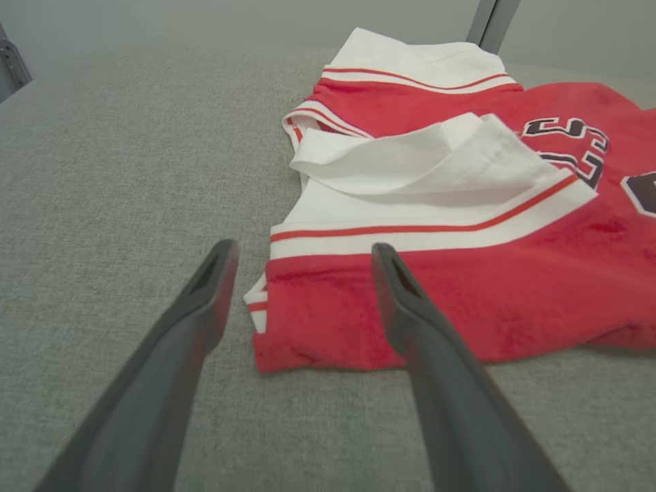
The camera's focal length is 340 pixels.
Could you estimate how far the point at (200, 215) is from the camera?
(1) 11.7 in
(2) 6.7 in
(3) 20.5 in
2
Tell me how far into the scene the point at (585, 20) sits, measured from the camera.
(1) 26.0 in
(2) 66.9 in
(3) 41.7 in
(4) 16.2 in
1
Work out how far the point at (321, 389) is from the camera's viewpoint.
(1) 2.4 in
(2) 1.1 in
(3) 5.1 in
(4) 0.5 in
3
How much more distant from the viewpoint is the point at (160, 168) than the point at (278, 353)?
(1) 0.4 in
(2) 1.4 in
(3) 0.7 in
(4) 2.5 in
4
